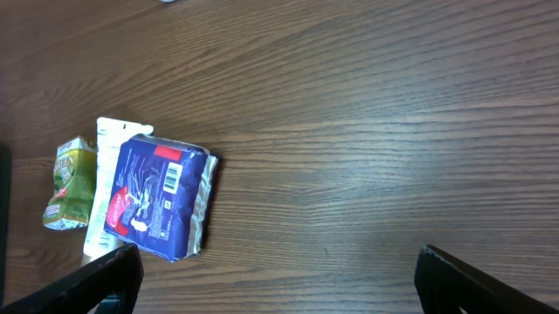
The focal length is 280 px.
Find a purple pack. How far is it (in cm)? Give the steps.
Location: (166, 171)
Opposite edges: (149, 251), (172, 140)
Span in pixels = √((172 − 149)² + (251 − 140)²) = 113 px
Real span ≈ 13.0 cm
Depth = focal length × real span / span in pixels = 280 × 13.0 / 113 = 32.2 cm
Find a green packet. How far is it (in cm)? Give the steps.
Location: (68, 208)
Opposite edges: (63, 229), (82, 138)
Span in pixels = √((82 − 63)² + (229 − 138)²) = 93 px
Real span ≈ 13.2 cm
Depth = focal length × real span / span in pixels = 280 × 13.2 / 93 = 39.7 cm
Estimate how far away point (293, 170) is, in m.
0.325
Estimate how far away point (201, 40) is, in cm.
39.4
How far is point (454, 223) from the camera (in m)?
0.262
